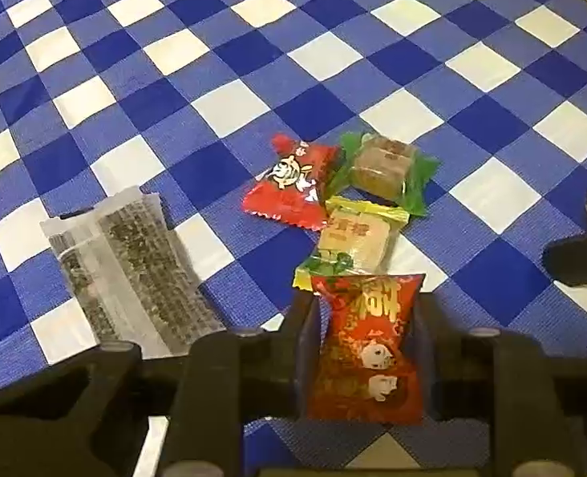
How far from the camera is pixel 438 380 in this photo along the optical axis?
0.323ft

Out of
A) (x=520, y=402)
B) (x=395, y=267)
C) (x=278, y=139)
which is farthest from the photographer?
(x=278, y=139)

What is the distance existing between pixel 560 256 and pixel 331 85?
0.438 ft

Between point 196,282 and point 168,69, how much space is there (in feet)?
0.406

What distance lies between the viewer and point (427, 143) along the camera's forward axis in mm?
247

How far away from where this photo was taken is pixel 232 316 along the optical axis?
0.696ft

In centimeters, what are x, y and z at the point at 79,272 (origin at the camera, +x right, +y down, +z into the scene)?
(-7.6, 1.4, 20.5)

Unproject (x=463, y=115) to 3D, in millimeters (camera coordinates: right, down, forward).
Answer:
(75, -54, 254)

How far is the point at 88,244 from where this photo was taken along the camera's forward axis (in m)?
0.211

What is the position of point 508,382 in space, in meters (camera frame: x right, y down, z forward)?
(0.031, 0.022, 0.083)

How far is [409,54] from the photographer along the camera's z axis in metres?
0.280

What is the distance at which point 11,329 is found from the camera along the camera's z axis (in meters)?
0.216

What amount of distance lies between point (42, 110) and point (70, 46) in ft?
0.163

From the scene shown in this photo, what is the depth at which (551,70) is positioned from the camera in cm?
26.6

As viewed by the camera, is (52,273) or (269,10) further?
(269,10)

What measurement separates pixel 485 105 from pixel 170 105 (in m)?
0.146

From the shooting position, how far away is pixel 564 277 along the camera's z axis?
0.196 metres

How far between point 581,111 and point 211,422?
0.238 metres

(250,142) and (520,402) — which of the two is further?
(250,142)

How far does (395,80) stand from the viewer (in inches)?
10.63

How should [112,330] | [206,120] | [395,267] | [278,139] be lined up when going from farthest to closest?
1. [206,120]
2. [278,139]
3. [395,267]
4. [112,330]

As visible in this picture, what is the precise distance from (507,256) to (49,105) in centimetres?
22.7
